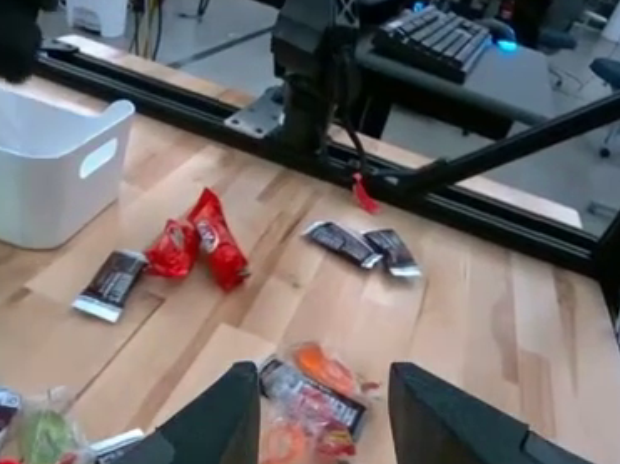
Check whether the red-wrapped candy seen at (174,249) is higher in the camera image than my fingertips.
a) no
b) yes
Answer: b) yes
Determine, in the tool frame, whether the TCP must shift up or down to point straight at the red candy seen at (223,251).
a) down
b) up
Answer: a) down
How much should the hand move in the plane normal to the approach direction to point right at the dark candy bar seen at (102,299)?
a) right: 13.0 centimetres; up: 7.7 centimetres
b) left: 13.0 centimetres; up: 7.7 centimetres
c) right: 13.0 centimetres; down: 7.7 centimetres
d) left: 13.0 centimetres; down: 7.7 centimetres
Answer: d) left: 13.0 centimetres; down: 7.7 centimetres
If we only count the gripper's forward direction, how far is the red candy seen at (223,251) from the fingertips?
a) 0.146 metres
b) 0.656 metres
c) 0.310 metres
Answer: c) 0.310 metres
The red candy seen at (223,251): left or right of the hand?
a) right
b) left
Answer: b) left
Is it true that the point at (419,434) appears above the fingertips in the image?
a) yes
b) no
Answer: b) no
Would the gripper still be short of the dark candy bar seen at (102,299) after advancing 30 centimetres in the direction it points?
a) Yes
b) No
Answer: b) No
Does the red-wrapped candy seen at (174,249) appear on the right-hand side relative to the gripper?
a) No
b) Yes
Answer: a) No
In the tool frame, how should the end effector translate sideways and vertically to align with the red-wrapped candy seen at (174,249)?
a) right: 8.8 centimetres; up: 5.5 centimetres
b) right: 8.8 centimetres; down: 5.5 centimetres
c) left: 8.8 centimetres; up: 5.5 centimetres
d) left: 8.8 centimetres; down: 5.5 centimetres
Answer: d) left: 8.8 centimetres; down: 5.5 centimetres
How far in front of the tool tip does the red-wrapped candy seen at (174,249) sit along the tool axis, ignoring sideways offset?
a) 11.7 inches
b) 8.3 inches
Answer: a) 11.7 inches
